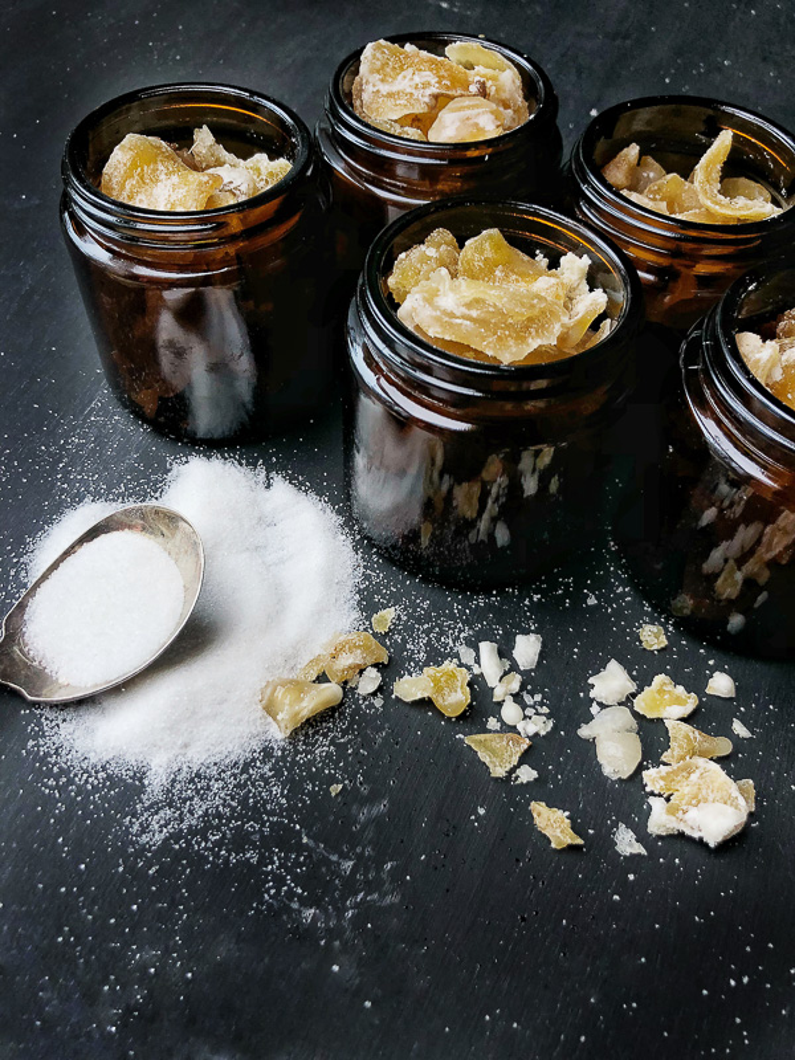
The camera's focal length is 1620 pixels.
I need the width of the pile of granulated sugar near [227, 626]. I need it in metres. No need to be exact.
0.08m
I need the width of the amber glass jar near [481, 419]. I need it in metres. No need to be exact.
0.06m
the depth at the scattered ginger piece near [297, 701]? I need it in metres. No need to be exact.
0.39m
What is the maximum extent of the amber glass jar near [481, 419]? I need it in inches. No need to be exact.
4in
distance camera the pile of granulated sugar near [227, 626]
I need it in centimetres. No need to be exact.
41cm
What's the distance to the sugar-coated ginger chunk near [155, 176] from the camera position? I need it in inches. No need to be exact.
17in
